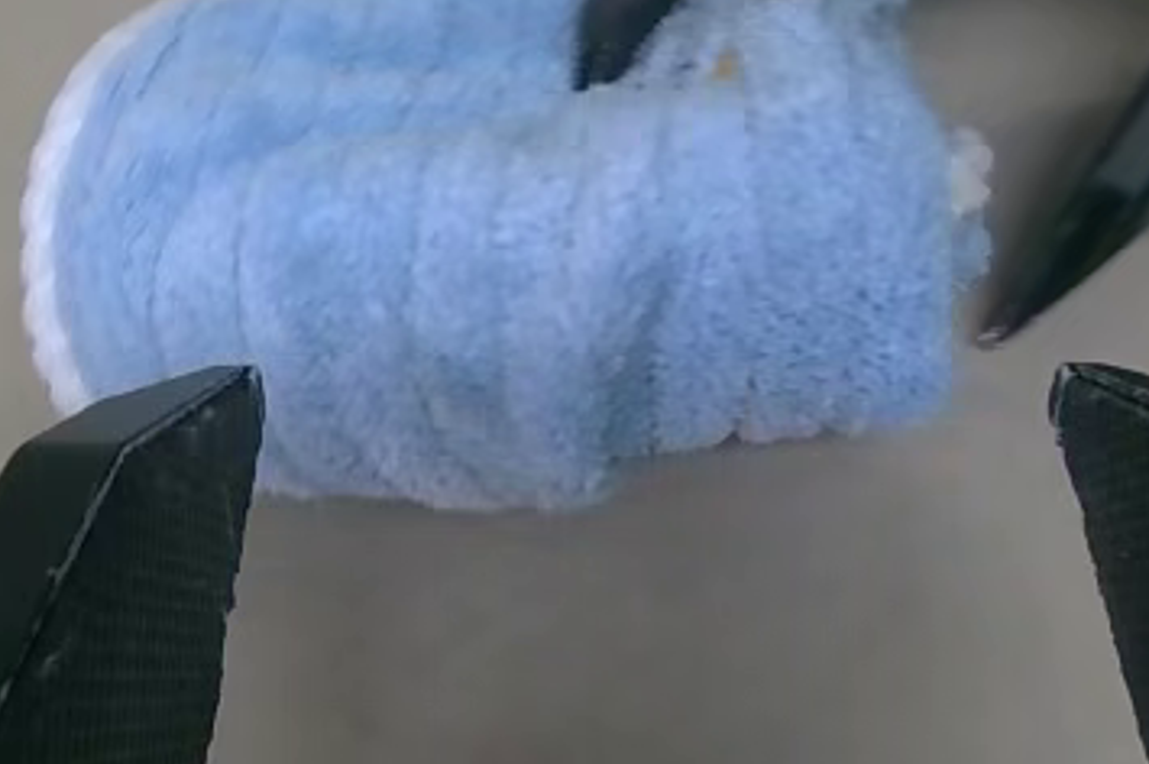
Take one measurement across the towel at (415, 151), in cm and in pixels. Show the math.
Real span: about 12.6 cm
Edge pixels: (23, 214), (908, 72)
Span in pixels = sqrt((908 - 23)^2 + (214 - 72)^2) = 896 px
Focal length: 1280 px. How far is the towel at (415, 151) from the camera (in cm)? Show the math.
Distance = focal length * real span / span in pixels = 1280 * 12.6 / 896 = 18.0 cm
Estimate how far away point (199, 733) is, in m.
0.088
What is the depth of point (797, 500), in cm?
18.0
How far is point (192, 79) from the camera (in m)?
0.189
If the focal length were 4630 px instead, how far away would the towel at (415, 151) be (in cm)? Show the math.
Distance = focal length * real span / span in pixels = 4630 * 12.6 / 896 = 65.1 cm
